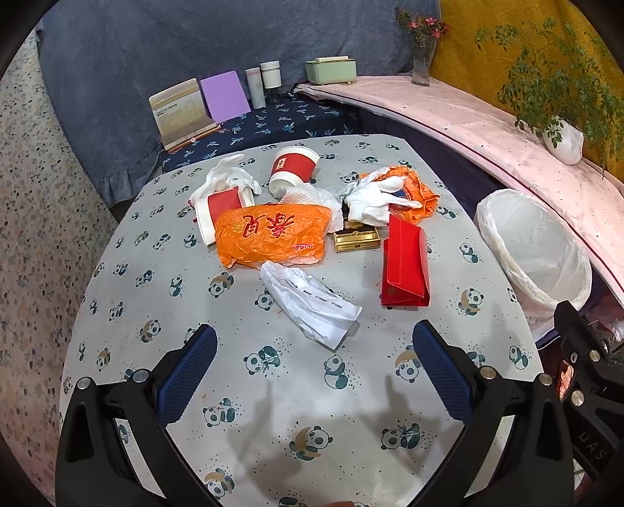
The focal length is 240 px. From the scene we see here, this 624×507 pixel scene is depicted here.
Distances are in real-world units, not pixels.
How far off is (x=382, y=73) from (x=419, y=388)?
4.495 feet

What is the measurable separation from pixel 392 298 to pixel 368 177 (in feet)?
0.64

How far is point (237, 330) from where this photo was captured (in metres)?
0.24

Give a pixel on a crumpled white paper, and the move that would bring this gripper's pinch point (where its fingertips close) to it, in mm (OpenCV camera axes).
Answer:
[312,302], offset (0, 12, 92)

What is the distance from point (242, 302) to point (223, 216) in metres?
0.12

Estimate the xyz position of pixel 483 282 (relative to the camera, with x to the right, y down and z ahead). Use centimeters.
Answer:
(20.5, 3.5, 23.4)

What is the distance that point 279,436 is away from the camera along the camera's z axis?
16.3 centimetres

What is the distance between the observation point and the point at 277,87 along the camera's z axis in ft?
2.89

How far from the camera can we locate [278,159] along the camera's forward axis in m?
0.39

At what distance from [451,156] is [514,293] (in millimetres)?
503

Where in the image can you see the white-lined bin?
[534, 250]

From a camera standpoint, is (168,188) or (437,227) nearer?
(437,227)

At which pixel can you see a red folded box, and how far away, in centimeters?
(406, 265), 22.1 centimeters

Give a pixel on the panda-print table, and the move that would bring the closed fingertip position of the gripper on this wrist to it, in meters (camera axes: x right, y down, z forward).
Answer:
(273, 390), offset (-0.036, 0.092, 0.063)

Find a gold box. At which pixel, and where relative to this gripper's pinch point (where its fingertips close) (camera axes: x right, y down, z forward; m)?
(356, 238), offset (0.052, -0.053, 0.152)

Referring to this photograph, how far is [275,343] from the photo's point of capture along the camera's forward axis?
225 millimetres

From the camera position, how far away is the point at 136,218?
41.3cm

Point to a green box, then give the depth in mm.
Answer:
[332,70], 759 mm

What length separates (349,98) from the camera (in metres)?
0.68

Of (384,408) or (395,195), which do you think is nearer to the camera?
(384,408)

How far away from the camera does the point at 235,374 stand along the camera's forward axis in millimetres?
205

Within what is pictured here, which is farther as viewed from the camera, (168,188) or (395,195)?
(168,188)

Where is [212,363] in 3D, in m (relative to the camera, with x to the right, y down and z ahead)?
(-0.103, 0.113, 0.213)
